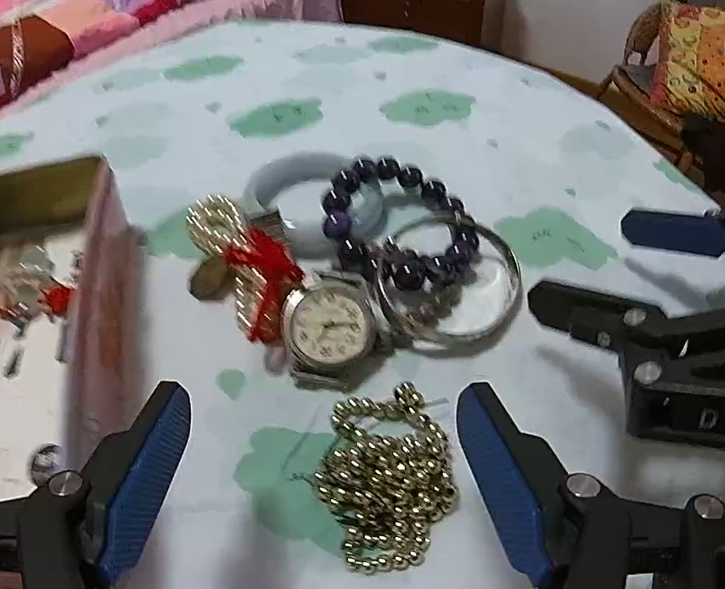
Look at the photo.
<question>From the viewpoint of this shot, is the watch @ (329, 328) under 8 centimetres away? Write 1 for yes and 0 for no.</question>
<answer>0</answer>
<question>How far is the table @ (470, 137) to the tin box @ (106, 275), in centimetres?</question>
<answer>23.4</answer>
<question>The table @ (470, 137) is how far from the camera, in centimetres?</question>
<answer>29.3</answer>
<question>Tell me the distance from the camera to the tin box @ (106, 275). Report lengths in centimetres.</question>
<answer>17.7</answer>
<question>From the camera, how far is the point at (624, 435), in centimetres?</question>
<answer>15.6</answer>
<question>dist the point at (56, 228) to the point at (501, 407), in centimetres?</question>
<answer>24.6</answer>
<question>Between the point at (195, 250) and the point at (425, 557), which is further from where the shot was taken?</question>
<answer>point at (195, 250)</answer>
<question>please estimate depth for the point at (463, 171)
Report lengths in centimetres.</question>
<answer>26.9</answer>
